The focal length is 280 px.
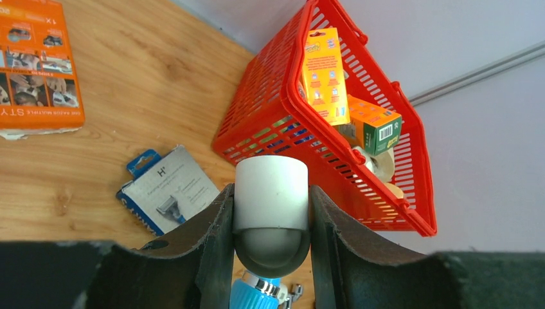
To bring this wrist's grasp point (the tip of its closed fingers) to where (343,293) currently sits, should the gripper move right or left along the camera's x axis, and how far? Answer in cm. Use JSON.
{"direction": "right", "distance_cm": 1.9}

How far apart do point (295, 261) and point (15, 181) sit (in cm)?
35.5

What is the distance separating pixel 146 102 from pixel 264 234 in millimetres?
411

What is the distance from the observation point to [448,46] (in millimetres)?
724

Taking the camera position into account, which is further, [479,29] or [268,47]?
[479,29]

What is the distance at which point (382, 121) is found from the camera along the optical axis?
1.672 ft

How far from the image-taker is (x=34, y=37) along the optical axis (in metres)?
0.340

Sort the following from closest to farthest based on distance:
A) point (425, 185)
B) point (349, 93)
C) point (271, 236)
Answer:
point (271, 236)
point (425, 185)
point (349, 93)

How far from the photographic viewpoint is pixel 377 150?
52.6 cm

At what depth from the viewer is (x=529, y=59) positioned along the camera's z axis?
2.421 feet

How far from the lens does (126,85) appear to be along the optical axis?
43.4 centimetres

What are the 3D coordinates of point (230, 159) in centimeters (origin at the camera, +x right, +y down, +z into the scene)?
(-8.7, 0.5, 51.6)

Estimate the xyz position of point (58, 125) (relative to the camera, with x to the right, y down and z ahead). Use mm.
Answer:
(-270, -38, 338)

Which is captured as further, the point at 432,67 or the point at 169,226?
the point at 432,67

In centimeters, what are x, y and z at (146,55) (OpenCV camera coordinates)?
(-22.5, -17.4, 47.3)

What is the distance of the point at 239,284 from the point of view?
0.656ft

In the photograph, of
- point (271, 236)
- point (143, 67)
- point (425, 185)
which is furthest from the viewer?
point (425, 185)

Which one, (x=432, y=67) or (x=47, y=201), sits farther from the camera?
(x=432, y=67)

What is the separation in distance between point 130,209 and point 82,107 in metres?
0.147

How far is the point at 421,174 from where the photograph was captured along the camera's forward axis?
0.626 m

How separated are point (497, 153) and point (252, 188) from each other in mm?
862

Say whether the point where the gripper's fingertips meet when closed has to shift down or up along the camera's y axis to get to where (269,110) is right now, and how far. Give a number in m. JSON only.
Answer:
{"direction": "up", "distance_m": 0.081}

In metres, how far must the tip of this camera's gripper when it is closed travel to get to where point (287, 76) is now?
0.240

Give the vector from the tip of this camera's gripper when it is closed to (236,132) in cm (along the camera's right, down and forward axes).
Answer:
(-6.4, -5.7, 29.5)

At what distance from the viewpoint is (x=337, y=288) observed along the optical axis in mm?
81

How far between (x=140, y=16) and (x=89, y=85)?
177 mm

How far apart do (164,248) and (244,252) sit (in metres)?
0.057
